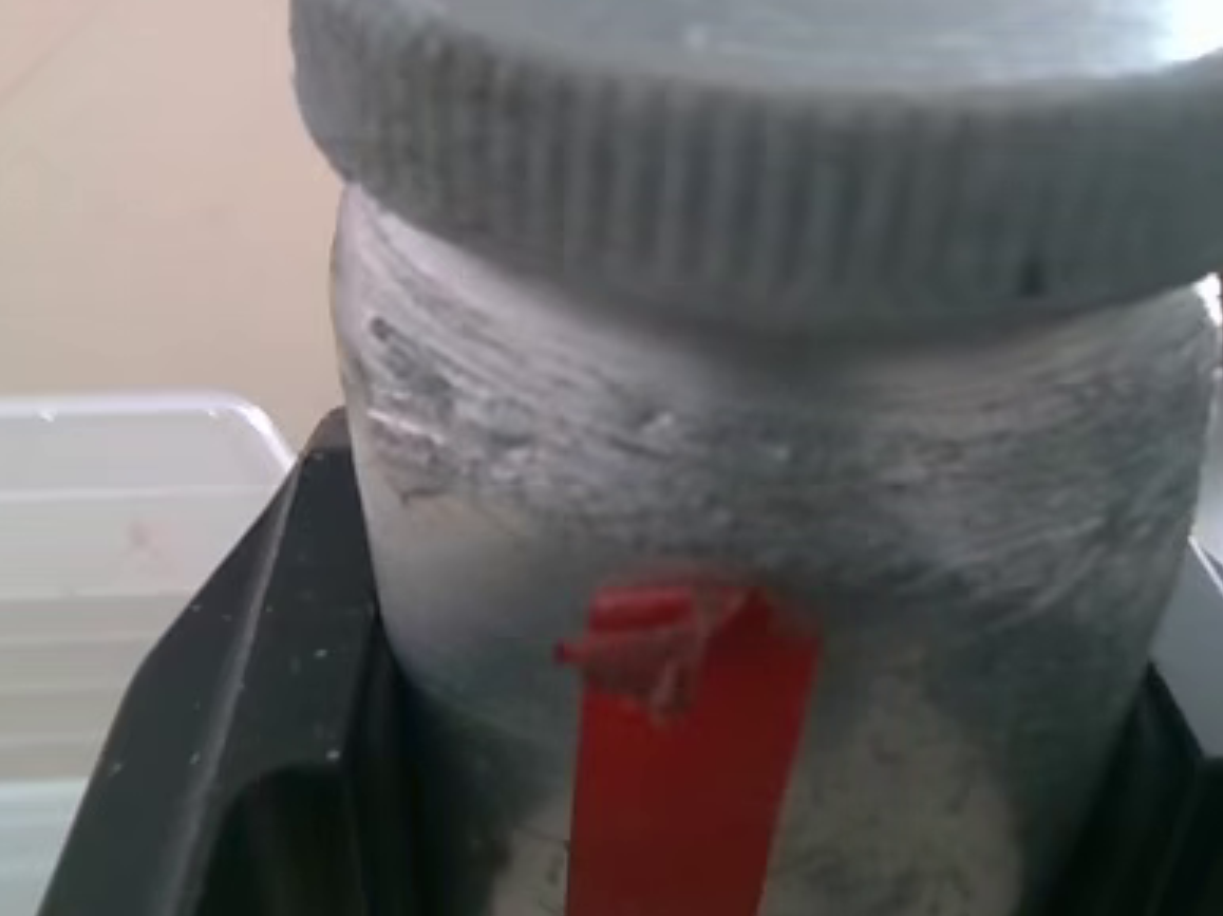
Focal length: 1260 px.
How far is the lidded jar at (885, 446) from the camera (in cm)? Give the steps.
Real size ~ 4.0 cm
Endpoints: (356, 446), (1199, 446)
Size in the image = 1199 - 356 = 843 px
Depth = focal length * real size / size in the image = 1260 * 4.0 / 843 = 6.0 cm
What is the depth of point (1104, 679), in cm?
6.1
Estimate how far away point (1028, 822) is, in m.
0.063
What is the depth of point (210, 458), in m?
0.260
